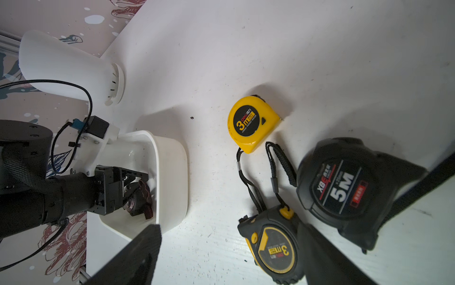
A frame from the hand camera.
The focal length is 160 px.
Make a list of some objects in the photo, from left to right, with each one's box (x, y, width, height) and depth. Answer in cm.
1. white plastic bin: [98, 130, 90, 111], 23.3 cm
2. yellow tape measure: [228, 95, 53, 59], 18.9 cm
3. black tape measure: [237, 142, 68, 142], 16.0 cm
4. black tape measure: [297, 138, 130, 115], 12.1 cm

